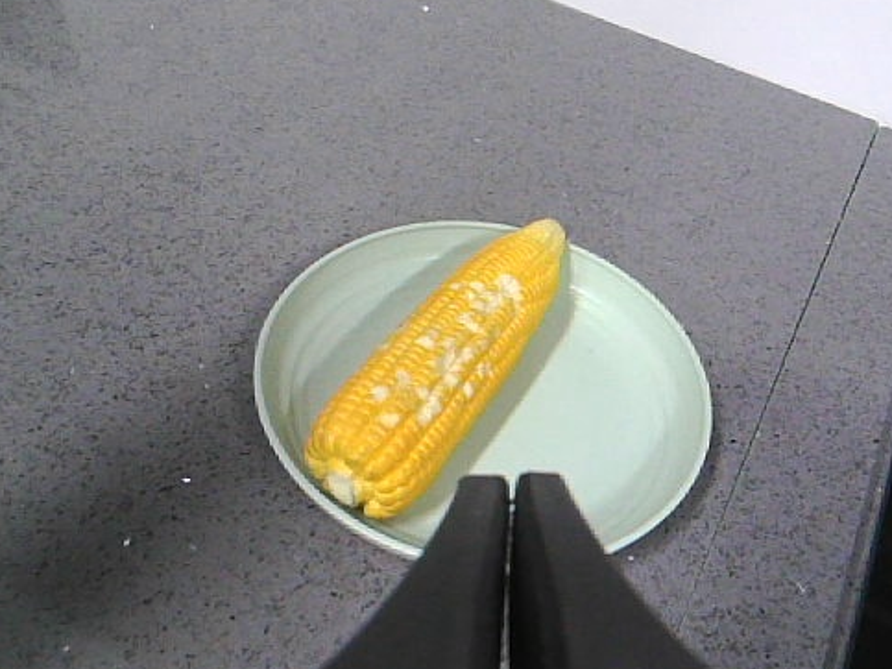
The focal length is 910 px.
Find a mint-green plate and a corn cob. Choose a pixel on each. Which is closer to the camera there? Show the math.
Mint-green plate: at (602, 405), depth: about 42.2 cm
Corn cob: at (397, 416), depth: about 34.2 cm
Compare the depths: 34.2 < 42.2
Closer: corn cob
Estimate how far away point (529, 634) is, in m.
0.093
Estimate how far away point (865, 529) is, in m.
0.403
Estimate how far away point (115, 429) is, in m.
0.376
